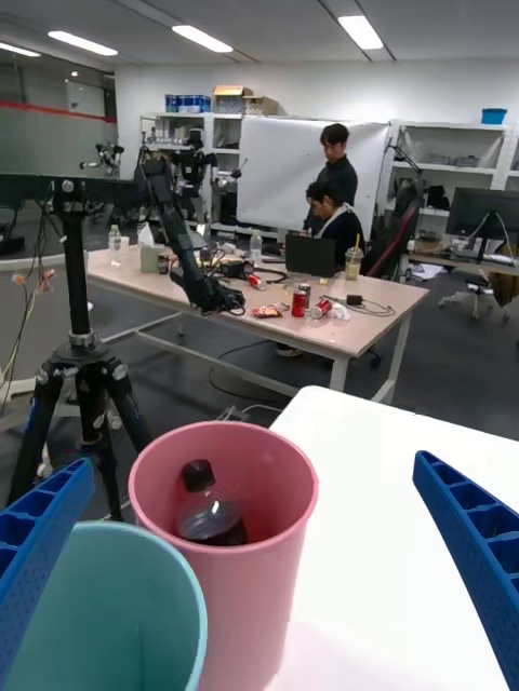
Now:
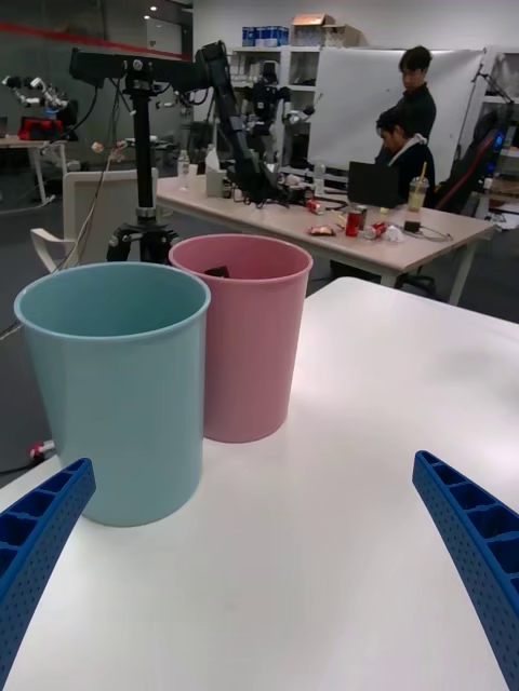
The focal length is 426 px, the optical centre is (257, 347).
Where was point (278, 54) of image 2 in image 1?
[201, 120]
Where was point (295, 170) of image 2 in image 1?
[225, 226]
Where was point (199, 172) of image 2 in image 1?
[131, 243]
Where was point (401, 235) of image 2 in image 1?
[347, 312]
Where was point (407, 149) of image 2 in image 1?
[336, 217]
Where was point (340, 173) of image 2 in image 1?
[268, 229]
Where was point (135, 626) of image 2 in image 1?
out of view
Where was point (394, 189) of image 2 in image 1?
[330, 259]
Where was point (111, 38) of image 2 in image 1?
[30, 99]
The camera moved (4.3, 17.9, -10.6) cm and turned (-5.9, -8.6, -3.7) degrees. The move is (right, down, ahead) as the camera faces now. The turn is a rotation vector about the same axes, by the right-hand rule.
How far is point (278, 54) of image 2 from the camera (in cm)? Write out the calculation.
In image 1: (201, 120)
Lens distortion: small
Corrected for the turn = (201, 120) rotated by (5.9, 8.6, 3.7) degrees = (281, 61)
Disparity in y = 61 - 54 = 7 px, too small to triangulate
Estimated depth: about 669.0 cm
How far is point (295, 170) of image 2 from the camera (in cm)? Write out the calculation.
In image 1: (225, 226)
Lens distortion: small
Corrected for the turn = (225, 226) rotated by (5.9, 8.6, 3.7) degrees = (299, 177)
Disparity in y = 177 - 170 = 7 px, too small to triangulate
Estimated depth: about 702.2 cm
